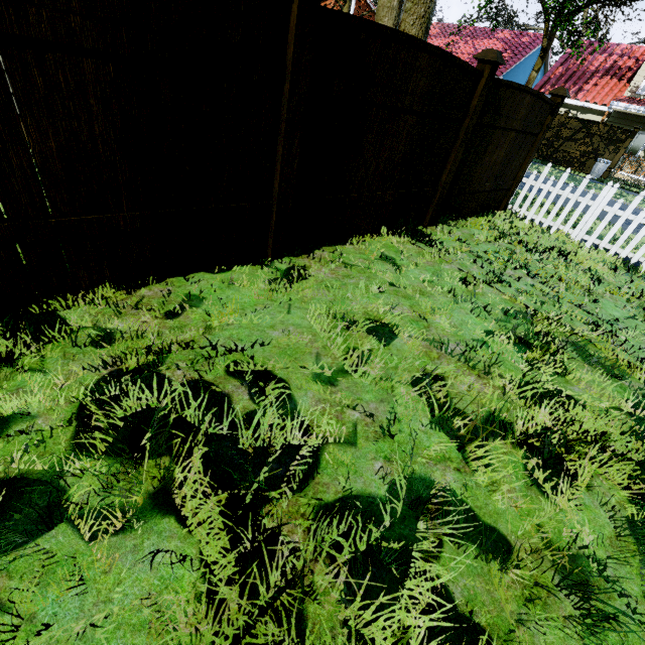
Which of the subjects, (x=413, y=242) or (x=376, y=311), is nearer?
(x=376, y=311)

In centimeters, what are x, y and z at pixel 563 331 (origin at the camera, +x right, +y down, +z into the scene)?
(255, 9, 341)

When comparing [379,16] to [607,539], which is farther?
[379,16]

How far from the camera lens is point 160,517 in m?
1.42

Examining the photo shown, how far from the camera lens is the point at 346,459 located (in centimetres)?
175

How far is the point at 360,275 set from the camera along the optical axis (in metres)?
3.53

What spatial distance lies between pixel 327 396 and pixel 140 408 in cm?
109

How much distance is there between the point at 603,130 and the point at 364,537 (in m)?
24.1

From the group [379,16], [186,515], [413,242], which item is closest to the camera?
[186,515]

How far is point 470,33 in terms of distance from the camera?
88.2ft

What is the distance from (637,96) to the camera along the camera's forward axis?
18.4 meters

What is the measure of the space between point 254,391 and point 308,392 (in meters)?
0.35

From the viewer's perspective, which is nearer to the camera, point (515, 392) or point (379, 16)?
point (515, 392)

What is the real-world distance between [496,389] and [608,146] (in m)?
22.4

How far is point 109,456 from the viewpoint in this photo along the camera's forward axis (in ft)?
5.17

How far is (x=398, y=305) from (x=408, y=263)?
106 cm

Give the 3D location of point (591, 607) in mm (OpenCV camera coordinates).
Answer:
(1204, 1277, 1446)

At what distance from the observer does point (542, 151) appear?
19.1m

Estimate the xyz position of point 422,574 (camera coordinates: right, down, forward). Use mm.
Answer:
(449, 1131, 1444)

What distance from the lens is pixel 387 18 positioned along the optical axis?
34.3ft

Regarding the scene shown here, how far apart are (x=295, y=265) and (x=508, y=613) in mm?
2958

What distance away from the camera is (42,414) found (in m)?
1.67

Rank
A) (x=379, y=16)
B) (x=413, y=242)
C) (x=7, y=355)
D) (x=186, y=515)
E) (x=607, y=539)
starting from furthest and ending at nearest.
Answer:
(x=379, y=16)
(x=413, y=242)
(x=7, y=355)
(x=607, y=539)
(x=186, y=515)
